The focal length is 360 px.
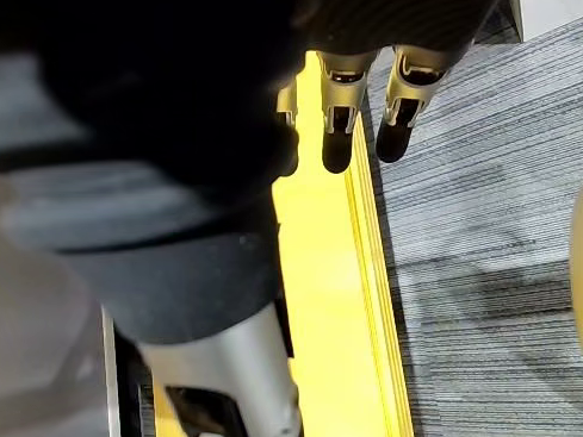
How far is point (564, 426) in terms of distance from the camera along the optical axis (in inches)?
16.98

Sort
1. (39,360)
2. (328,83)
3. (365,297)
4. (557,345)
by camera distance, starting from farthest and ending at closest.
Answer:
(39,360) > (557,345) > (365,297) > (328,83)

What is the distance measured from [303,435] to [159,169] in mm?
57

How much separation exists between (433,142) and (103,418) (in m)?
0.892

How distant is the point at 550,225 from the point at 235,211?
53.3 centimetres

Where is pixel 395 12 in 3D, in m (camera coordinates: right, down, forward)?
(0.019, -0.038, 0.067)

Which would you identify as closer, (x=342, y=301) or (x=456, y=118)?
(x=342, y=301)

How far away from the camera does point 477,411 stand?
1.611 ft

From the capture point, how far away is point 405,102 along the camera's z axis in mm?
139

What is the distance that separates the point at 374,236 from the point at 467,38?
26.1cm

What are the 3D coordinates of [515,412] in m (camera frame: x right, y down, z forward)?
(0.303, 0.263, 0.464)

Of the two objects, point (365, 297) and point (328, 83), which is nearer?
point (328, 83)

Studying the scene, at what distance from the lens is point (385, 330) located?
1.008 ft

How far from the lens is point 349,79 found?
0.416 ft

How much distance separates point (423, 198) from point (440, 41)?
0.511 m

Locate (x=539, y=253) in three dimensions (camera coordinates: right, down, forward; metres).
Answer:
(0.330, 0.046, 0.459)

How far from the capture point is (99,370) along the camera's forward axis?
2.722ft

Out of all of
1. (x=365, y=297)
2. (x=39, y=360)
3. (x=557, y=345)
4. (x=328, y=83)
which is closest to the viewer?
(x=328, y=83)

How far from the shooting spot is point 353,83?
12.9 cm

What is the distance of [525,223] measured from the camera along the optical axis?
471 millimetres

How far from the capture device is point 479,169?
51.0cm

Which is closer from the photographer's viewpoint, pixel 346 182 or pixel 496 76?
pixel 346 182
